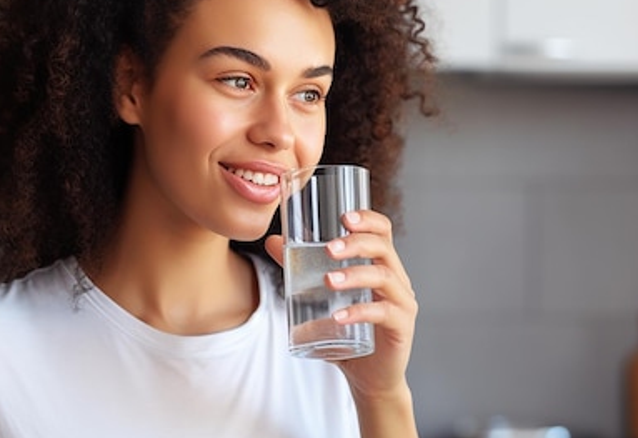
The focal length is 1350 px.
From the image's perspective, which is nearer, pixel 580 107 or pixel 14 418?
pixel 14 418

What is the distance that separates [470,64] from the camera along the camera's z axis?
267 centimetres

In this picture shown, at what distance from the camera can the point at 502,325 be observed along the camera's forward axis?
3000 millimetres

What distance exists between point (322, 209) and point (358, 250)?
47 millimetres

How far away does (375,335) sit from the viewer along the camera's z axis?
125cm

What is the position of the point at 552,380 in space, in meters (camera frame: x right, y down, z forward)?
(0.52, 0.36, 3.00)

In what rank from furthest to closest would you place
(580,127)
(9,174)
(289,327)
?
1. (580,127)
2. (9,174)
3. (289,327)

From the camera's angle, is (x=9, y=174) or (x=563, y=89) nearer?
(x=9, y=174)

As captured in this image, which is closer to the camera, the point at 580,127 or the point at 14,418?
the point at 14,418

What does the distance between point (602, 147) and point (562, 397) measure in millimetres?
563

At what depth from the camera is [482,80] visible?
9.72ft

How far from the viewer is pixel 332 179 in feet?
3.74

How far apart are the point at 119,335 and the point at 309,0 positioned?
37 cm

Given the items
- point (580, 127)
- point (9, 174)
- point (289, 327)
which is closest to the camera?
point (289, 327)

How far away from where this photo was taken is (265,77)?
1233mm

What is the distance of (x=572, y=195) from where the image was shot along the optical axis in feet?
9.81

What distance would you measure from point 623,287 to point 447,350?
0.42 meters

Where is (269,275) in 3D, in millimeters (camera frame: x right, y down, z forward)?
(-53, 60, 1452)

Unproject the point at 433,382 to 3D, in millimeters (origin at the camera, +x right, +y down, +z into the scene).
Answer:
(255, 362, 3002)

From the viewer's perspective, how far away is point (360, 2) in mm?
1340

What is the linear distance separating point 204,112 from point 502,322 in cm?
188

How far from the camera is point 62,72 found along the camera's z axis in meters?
1.32

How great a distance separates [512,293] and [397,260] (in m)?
1.84
